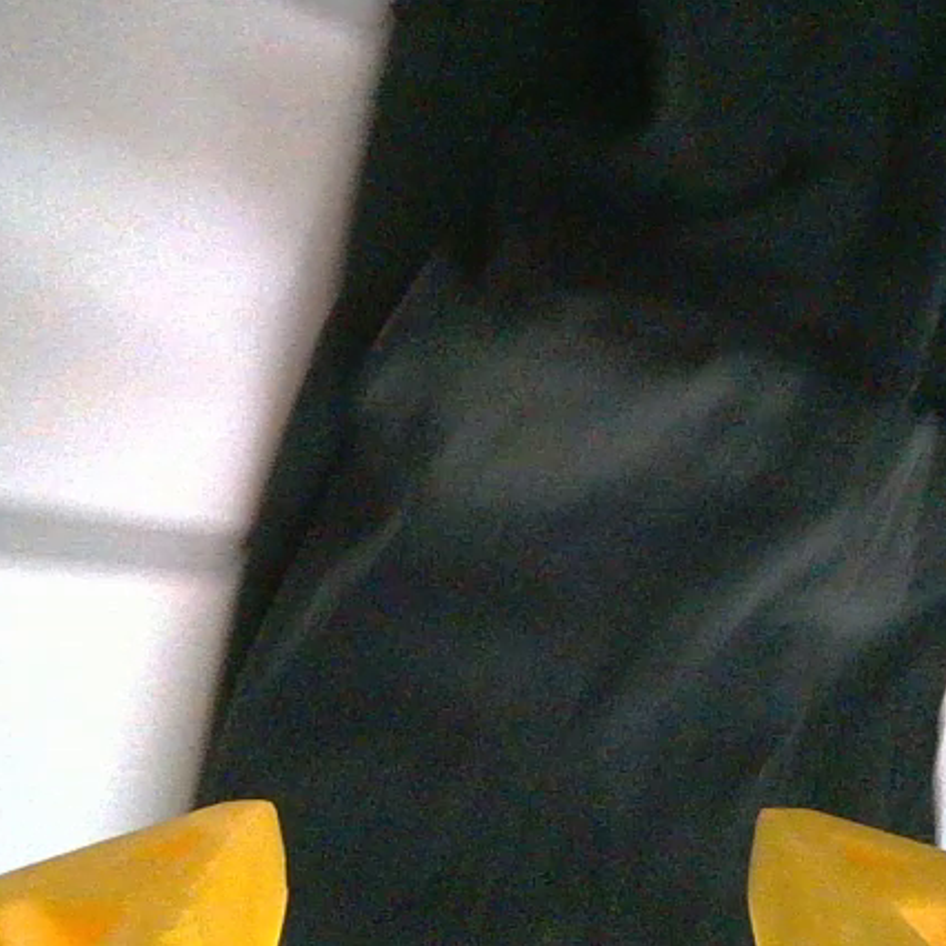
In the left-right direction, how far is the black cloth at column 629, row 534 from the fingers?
1.1 inches to the right
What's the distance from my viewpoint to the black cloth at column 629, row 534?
8.0 inches
